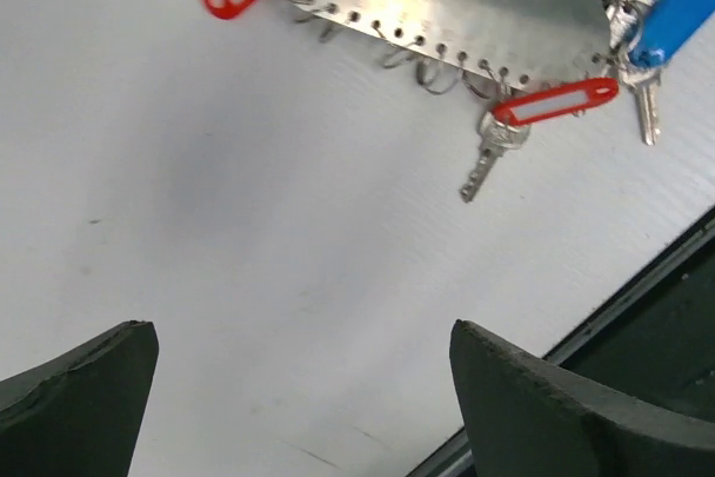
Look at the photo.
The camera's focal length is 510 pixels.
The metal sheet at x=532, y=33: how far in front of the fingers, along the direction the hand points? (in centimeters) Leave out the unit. 14.3
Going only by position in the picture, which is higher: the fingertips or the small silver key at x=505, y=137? the small silver key at x=505, y=137
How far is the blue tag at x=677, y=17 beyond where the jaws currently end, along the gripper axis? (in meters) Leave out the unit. 0.138
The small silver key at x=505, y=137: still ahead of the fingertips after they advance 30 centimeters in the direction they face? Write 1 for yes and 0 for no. 0
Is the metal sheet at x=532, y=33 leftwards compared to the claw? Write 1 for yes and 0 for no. 0
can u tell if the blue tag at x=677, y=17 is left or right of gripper right
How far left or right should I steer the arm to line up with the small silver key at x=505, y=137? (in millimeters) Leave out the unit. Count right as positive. 99
